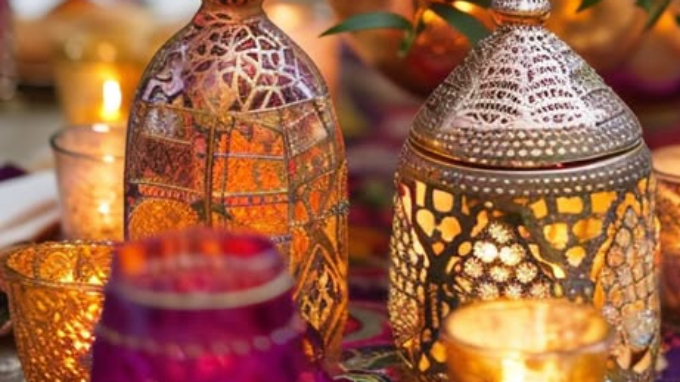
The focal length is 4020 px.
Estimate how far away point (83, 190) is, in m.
2.013
